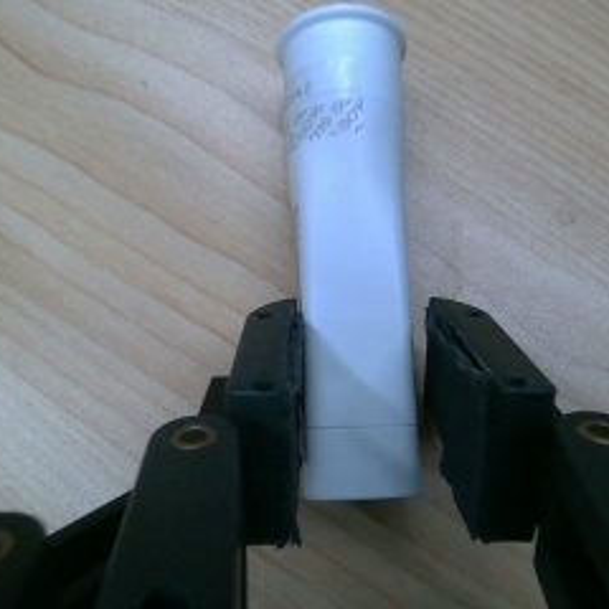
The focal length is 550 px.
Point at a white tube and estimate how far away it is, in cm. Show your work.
Position in the image: (341, 44)
Edges: (299, 254), (403, 250)
Apparent size = sqrt((403 - 299)**2 + (254 - 250)**2) = 104 px
True size ~ 1.9 cm
Depth = focal length * true size / apparent size = 550 * 1.9 / 104 = 10.0 cm
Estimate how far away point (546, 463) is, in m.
0.069
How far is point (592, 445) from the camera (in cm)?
6.4
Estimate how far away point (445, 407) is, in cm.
8.3
